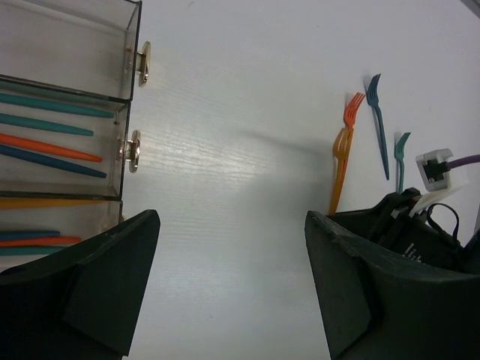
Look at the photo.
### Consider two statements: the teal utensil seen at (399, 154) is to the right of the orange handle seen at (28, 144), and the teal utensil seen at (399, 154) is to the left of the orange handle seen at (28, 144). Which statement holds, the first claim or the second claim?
the first claim

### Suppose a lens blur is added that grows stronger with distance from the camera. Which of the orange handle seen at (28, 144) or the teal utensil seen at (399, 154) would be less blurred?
the orange handle

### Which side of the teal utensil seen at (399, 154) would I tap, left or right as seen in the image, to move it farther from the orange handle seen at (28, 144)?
left

